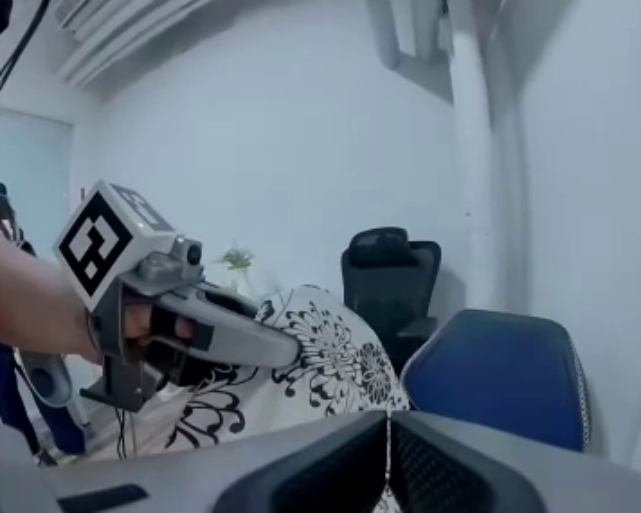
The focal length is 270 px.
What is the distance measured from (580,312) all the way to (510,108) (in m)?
0.890

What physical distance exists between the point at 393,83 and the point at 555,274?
1.326 meters

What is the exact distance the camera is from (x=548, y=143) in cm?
60.9

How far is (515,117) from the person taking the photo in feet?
2.792

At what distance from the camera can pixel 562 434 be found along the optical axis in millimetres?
302

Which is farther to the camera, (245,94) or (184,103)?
(184,103)

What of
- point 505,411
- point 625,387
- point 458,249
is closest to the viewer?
point 625,387

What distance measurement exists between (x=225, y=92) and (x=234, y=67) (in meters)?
0.198

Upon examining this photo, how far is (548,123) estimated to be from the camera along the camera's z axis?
59.0 cm

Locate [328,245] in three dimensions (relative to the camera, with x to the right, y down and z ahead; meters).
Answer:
(0.045, -0.063, 1.574)

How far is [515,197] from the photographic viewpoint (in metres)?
0.914

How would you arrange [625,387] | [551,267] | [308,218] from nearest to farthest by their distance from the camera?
[625,387], [551,267], [308,218]

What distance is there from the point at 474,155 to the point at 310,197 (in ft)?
3.302

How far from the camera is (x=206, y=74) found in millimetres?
1898

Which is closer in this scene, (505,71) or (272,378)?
(272,378)

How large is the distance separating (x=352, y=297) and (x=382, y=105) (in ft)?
3.548

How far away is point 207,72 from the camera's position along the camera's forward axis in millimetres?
1890

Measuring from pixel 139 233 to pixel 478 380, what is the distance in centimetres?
65.5

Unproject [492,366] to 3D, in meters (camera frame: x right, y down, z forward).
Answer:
(0.374, 0.244, 0.491)

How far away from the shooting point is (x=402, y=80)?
1360 millimetres

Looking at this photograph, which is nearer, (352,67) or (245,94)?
(352,67)

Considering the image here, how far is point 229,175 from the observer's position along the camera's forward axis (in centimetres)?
182.3

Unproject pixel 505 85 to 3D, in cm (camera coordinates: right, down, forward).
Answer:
(74.5, -76.7, 89.9)
